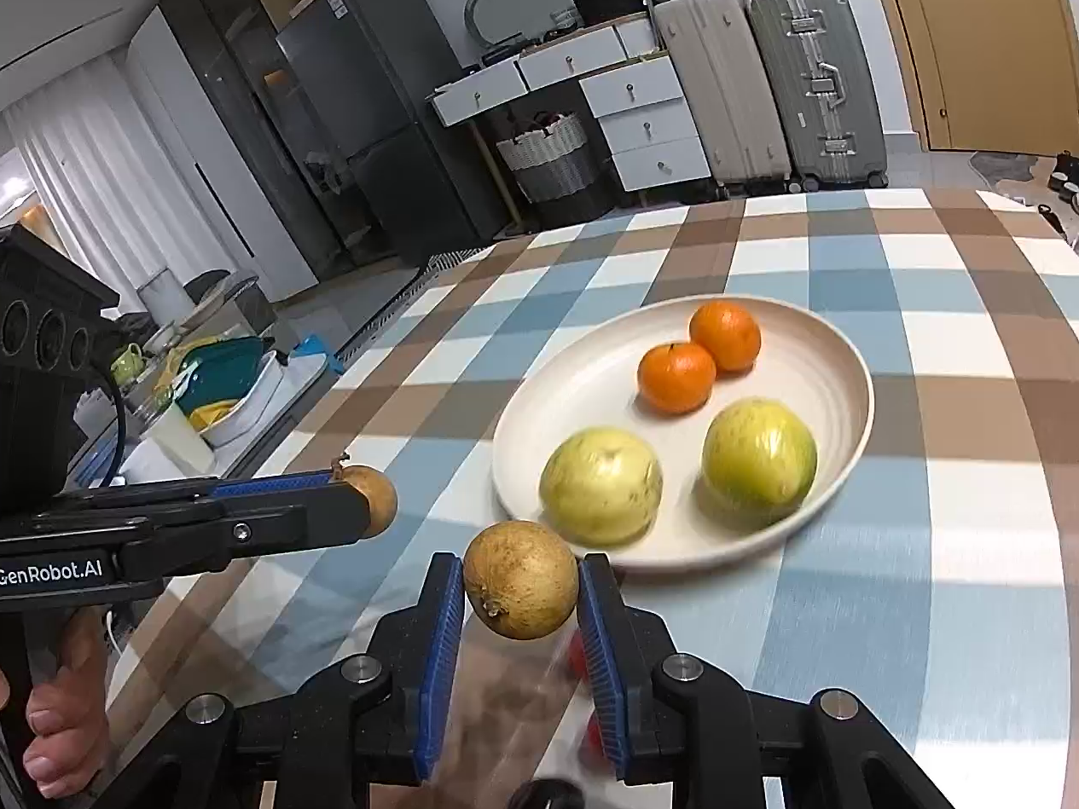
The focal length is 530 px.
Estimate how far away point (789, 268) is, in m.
0.35
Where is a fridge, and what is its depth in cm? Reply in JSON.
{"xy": [367, 50], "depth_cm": 166.2}
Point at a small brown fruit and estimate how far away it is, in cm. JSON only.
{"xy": [519, 566], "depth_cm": 11.4}
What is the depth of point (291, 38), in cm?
170.2
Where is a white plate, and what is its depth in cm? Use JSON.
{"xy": [808, 366], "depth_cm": 25.3}
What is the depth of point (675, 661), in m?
0.08
